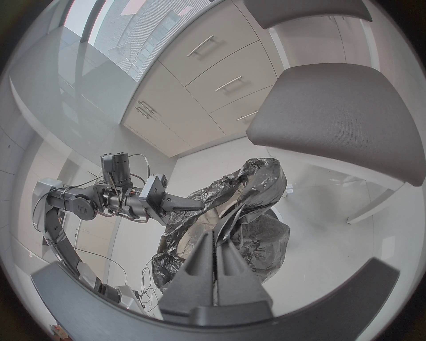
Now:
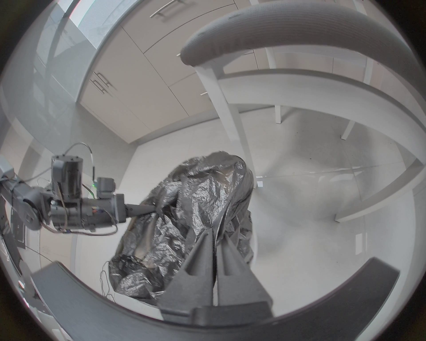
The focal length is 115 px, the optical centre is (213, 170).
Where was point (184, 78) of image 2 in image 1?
[222, 107]
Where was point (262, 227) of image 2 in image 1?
[290, 227]
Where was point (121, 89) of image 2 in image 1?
[165, 115]
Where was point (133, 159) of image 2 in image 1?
[175, 170]
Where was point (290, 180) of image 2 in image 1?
[312, 190]
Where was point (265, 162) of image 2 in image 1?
[293, 176]
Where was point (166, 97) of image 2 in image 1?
[207, 121]
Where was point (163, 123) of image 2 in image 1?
[203, 141]
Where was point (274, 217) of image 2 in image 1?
[300, 219]
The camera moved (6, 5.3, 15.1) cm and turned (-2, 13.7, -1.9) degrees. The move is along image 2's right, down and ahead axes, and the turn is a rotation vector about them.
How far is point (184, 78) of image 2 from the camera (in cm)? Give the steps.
Same point in image 1: (222, 107)
Lens distortion: too large to triangulate
Estimated depth ≈ 46.9 cm
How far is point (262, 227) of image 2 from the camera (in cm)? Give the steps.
Same point in image 1: (290, 227)
Lens distortion: too large to triangulate
Estimated depth ≈ 34.8 cm
